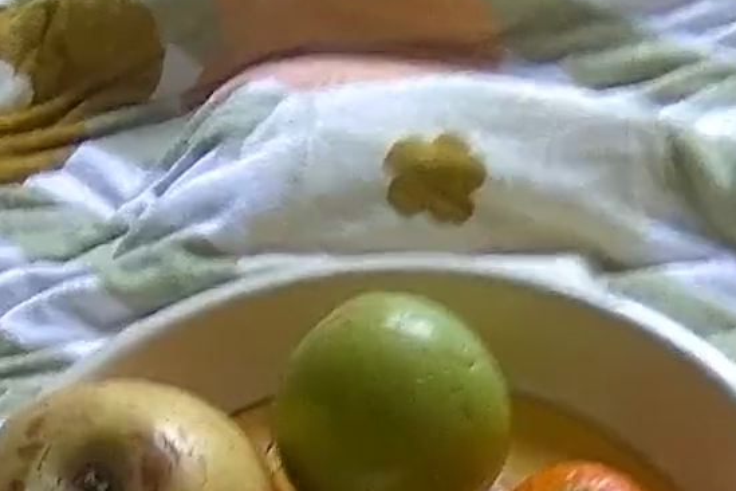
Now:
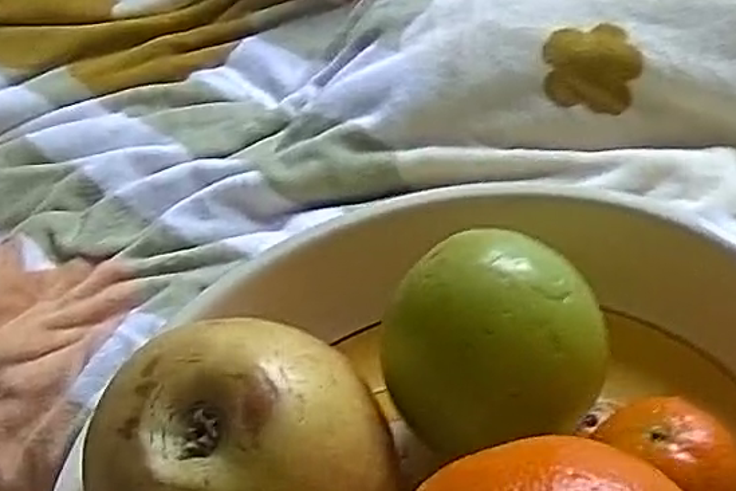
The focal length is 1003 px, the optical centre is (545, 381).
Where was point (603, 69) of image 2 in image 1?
[447, 178]
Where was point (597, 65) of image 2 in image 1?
[440, 174]
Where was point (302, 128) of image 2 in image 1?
[140, 234]
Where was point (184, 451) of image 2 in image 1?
out of view
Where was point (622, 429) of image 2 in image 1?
out of view
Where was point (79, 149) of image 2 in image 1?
out of view
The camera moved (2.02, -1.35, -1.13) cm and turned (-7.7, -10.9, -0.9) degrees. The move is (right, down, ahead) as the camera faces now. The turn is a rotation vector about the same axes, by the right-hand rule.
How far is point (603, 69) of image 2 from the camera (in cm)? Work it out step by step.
Match in image 1: (447, 178)
Lens distortion: too large to triangulate
Estimated depth ≈ 59.3 cm
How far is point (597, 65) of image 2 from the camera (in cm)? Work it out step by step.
Match in image 1: (440, 174)
Lens distortion: too large to triangulate
Estimated depth ≈ 59.4 cm
